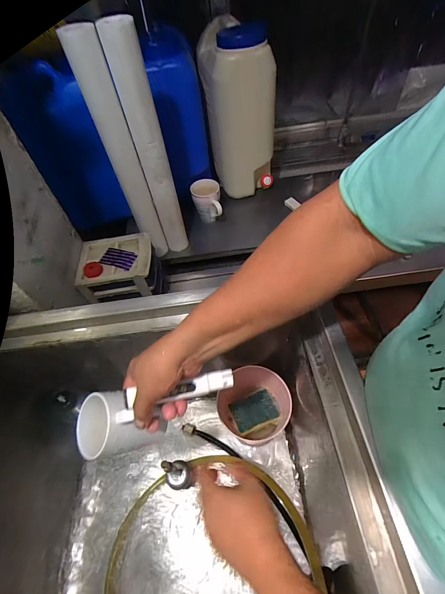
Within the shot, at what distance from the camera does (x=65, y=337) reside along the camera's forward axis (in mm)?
479

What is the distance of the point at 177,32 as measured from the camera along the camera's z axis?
2.759ft

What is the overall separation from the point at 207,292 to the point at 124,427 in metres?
0.227

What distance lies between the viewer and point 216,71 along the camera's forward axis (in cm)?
71.6

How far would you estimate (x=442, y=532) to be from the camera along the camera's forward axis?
0.233 metres

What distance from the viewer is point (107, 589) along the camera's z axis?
564mm

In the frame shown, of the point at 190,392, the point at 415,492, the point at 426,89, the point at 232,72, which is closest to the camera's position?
the point at 415,492

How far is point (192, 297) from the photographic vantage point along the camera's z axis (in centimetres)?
46.9

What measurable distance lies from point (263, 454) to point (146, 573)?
32.0 centimetres

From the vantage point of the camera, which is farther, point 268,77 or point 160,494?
point 268,77

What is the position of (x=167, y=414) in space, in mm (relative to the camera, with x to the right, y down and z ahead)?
(-66, 142, 350)

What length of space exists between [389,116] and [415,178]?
118.2 cm

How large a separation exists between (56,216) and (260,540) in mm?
633

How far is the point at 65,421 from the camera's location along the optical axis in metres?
0.686

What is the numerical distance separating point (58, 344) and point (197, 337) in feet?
0.963

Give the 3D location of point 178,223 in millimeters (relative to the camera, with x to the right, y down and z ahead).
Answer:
(-118, -198, 787)

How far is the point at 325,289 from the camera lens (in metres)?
0.290

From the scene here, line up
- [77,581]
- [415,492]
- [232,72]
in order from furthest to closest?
[232,72] > [77,581] > [415,492]

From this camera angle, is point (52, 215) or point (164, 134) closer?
point (52, 215)

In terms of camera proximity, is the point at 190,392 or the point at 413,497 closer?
the point at 413,497

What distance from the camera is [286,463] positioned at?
0.665 meters

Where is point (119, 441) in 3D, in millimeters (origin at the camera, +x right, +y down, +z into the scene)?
(-129, 181, 365)

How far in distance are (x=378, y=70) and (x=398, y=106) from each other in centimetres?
48.4
